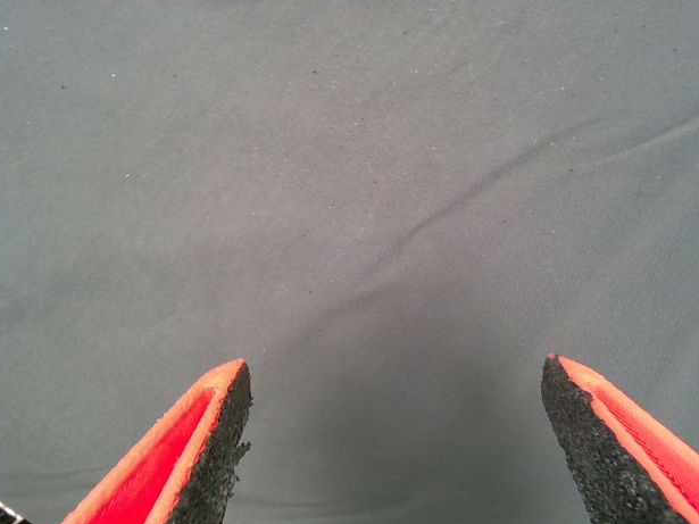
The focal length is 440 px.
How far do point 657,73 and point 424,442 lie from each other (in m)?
0.189

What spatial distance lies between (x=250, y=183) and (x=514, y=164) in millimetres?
113

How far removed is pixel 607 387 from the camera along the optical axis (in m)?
0.079

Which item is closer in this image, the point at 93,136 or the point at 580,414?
the point at 580,414

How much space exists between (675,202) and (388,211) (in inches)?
4.92

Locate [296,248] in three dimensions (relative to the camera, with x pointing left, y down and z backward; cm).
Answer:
(2.3, -0.6, -19.0)

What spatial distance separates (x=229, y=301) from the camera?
0.192 m

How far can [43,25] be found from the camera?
0.608 feet

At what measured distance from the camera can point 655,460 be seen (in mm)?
68

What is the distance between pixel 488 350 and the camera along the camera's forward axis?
19.2 cm

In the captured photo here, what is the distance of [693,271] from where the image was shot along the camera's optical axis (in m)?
0.187

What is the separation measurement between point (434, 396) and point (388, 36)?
156 mm

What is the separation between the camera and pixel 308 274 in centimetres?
19.1

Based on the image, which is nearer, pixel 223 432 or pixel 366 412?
pixel 223 432

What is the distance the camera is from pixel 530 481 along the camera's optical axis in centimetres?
19.5

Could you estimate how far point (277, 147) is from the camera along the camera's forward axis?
0.615 feet

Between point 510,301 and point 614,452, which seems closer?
point 614,452

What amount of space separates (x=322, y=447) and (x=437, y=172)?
13.2 centimetres

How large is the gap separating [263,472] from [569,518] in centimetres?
14.3

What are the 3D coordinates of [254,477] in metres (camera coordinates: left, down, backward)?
(0.044, 0.099, -0.197)

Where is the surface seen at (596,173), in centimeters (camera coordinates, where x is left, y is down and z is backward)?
(-10.6, -3.8, -18.6)
